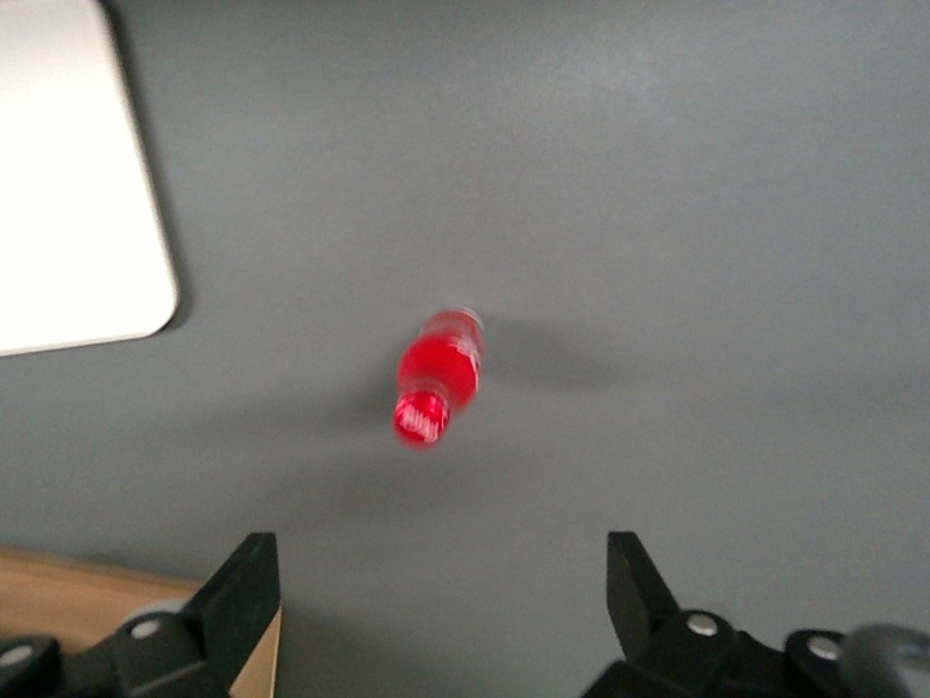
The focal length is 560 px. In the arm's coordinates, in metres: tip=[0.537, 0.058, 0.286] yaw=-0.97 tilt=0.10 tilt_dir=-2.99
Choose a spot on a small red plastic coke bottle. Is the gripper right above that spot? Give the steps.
Small red plastic coke bottle: at (441, 367)
Where the gripper would land: (468, 380)
Offset right in the image ≈ -0.015 m
Offset up in the image ≈ 0.009 m
Image right, in the arm's axes = (cos(yaw), sin(yaw)) = (cos(-0.97), sin(-0.97)) = (0.565, -0.825)
Image up, in the arm's axes = (-sin(yaw), cos(yaw)) = (0.825, 0.565)
Move = offset right × image right + offset up × image up = -0.015 × (0.565, -0.825) + 0.009 × (0.825, 0.565) = (-0.001, 0.017) m
Target = tip + move = (0.537, 0.058) + (-0.001, 0.017) = (0.536, 0.075) m
Distance to move = √((-0.001)² + 0.017²) = 0.017 m
Lined up (within 0.02 m)? 0.017 < 0.02, so yes
